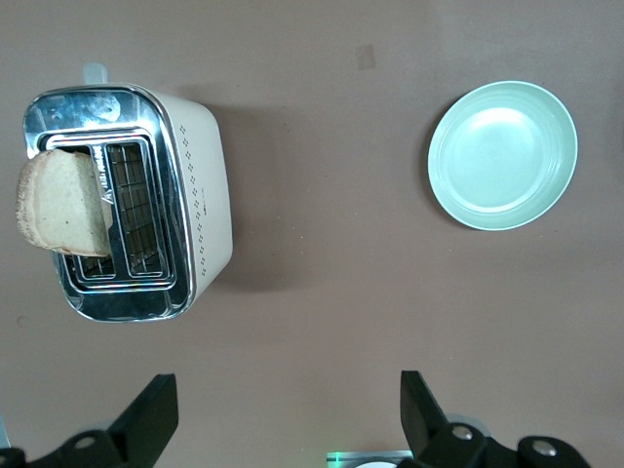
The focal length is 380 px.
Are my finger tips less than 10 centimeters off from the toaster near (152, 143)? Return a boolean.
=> False
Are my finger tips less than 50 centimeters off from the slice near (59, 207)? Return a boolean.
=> True
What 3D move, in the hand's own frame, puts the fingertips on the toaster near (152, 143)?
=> Left 14.9 centimeters; up 13.6 centimeters; forward 21.5 centimeters
